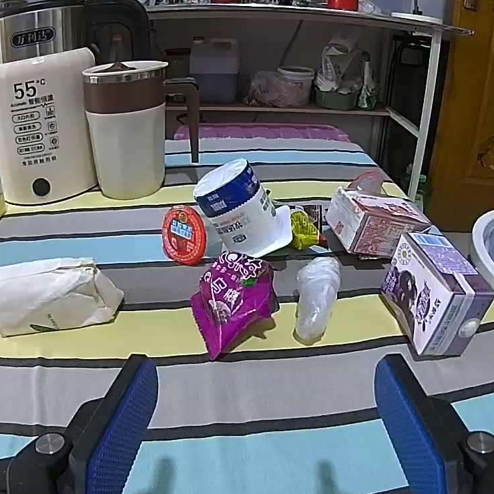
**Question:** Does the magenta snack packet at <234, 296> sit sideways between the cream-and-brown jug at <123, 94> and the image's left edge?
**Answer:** No.

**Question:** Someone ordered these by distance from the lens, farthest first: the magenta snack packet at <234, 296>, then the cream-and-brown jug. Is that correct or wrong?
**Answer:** Wrong.

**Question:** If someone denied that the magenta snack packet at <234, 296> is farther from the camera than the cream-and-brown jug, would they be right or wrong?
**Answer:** Right.

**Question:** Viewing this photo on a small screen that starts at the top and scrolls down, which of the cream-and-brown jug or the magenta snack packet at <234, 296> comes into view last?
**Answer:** The magenta snack packet.

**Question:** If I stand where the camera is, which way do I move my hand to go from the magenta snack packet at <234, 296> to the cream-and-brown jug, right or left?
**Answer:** Left.

